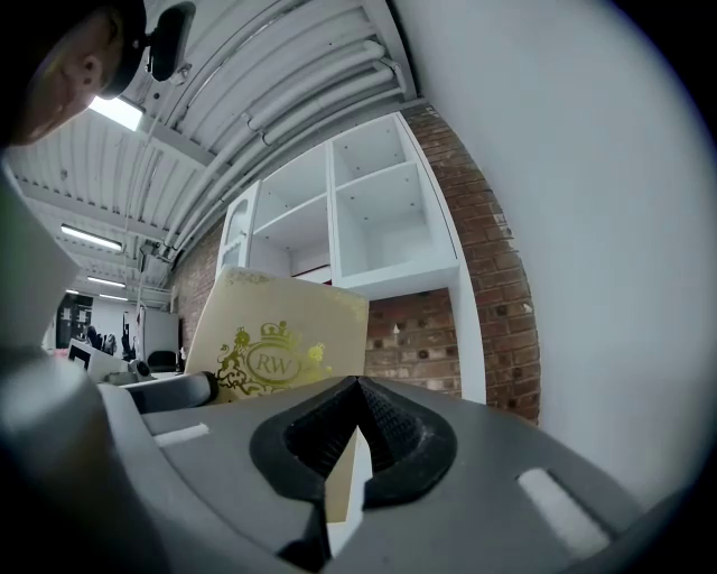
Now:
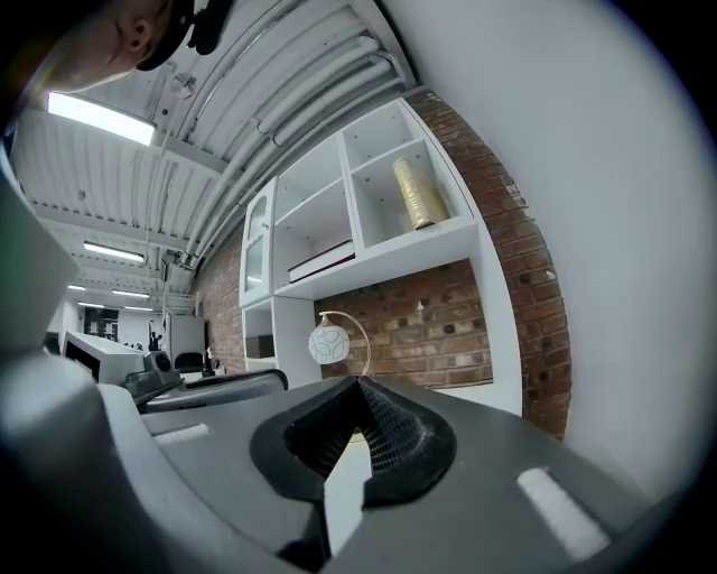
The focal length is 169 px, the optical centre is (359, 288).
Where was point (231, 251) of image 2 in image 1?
[210, 248]
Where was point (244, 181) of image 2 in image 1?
[230, 176]
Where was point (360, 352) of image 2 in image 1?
hidden
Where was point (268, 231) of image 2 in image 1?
[246, 240]
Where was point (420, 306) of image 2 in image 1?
[396, 329]
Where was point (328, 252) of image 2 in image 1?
[306, 274]
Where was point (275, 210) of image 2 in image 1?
[255, 217]
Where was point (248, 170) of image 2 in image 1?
[234, 166]
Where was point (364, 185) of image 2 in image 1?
[349, 203]
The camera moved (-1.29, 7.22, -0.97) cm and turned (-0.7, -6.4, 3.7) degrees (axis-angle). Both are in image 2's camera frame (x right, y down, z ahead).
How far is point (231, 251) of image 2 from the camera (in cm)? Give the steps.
Match in image 1: (210, 248)
Lens distortion: too large to triangulate
Estimated depth ≈ 181.8 cm
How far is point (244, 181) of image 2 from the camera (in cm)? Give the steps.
Match in image 1: (230, 176)
Lens distortion: too large to triangulate
Estimated depth ≈ 129.2 cm
